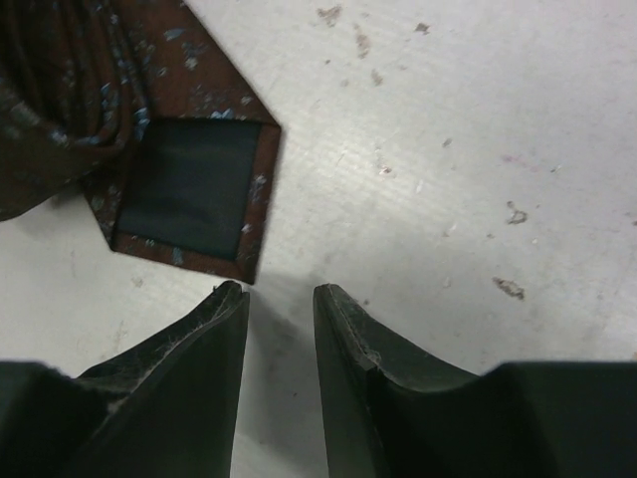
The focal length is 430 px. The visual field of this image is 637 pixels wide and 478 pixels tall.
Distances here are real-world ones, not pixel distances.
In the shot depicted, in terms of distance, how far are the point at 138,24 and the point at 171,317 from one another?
0.111 metres

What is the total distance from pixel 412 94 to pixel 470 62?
21 millimetres

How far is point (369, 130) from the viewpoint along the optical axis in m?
0.152

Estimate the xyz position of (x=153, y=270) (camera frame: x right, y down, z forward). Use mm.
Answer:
(-63, 12, 162)

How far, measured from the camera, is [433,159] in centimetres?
14.9

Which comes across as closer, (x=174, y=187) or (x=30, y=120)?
(x=30, y=120)

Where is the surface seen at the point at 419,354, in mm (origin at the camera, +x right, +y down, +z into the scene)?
(20, 23, 86)

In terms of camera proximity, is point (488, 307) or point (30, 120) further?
point (488, 307)

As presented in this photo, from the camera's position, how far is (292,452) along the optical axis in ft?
0.500

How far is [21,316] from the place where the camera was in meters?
0.169

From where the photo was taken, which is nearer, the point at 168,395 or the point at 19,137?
the point at 168,395

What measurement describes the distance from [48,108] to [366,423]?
0.132 meters

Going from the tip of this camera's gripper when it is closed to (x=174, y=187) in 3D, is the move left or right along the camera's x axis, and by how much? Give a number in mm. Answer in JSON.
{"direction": "left", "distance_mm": 41}

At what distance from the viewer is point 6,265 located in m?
0.170

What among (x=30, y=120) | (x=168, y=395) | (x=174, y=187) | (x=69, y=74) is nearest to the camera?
(x=168, y=395)

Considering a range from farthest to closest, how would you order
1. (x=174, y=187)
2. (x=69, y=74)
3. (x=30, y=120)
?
(x=174, y=187)
(x=69, y=74)
(x=30, y=120)

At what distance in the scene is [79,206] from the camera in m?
0.167

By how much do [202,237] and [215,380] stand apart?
73 mm

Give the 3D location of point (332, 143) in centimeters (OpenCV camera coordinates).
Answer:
(0.5, -3.4, 15.4)

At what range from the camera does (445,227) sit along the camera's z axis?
14.8 cm

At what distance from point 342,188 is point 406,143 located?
2.6cm

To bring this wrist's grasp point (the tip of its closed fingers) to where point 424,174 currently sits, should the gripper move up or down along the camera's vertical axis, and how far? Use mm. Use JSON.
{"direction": "up", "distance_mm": 40}

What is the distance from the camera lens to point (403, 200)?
150 millimetres

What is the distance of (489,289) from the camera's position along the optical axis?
5.72 inches

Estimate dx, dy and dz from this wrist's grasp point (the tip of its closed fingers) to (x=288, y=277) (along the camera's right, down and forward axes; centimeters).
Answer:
(0.2, -0.4, 0.6)

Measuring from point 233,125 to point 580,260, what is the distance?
0.124 m

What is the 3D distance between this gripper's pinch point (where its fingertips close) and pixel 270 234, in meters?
0.021
